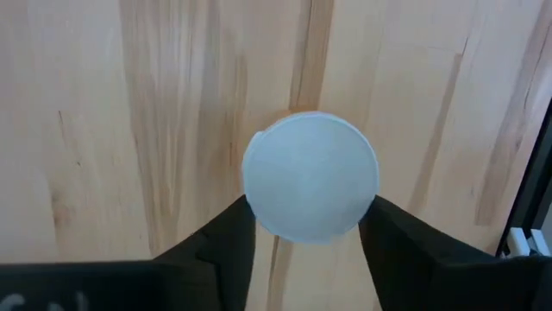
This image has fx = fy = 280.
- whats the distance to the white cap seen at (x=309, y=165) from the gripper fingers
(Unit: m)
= 0.025
